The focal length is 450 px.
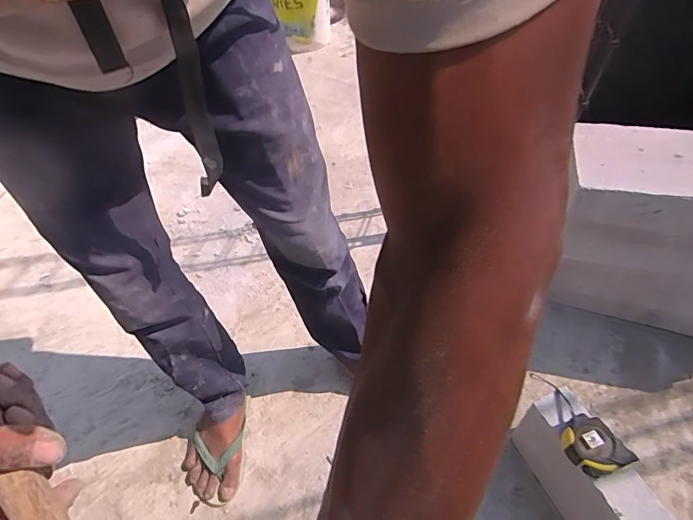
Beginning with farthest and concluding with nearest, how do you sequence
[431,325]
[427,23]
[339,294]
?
[339,294], [431,325], [427,23]

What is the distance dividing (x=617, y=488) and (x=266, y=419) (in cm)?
65.5

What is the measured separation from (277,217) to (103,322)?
791 millimetres

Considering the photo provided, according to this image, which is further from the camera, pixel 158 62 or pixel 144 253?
pixel 144 253

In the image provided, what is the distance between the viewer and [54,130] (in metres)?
0.48

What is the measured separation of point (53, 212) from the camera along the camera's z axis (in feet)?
1.67

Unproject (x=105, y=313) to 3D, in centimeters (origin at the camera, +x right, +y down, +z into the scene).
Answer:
(-63.1, 14.1, 117.6)

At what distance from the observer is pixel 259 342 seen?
1.08 meters

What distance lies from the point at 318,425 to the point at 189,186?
89.8 centimetres

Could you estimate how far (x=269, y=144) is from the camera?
548 millimetres

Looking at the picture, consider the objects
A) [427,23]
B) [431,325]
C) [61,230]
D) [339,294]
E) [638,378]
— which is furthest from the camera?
[638,378]

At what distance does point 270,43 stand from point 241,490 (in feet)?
2.66

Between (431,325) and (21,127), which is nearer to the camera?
(431,325)

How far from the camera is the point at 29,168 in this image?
1.596ft

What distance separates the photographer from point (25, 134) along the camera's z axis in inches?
18.61

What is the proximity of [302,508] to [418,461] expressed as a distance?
2.613 feet

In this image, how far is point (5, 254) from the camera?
53.14 inches

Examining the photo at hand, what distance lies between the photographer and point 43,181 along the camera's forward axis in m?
0.49

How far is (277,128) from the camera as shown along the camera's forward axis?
542 millimetres

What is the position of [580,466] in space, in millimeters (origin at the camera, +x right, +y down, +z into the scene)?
(362, 319, 689)

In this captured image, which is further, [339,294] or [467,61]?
[339,294]

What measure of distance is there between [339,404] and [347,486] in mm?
811

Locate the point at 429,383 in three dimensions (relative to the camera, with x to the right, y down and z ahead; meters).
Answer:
(0.031, 0.046, 0.168)
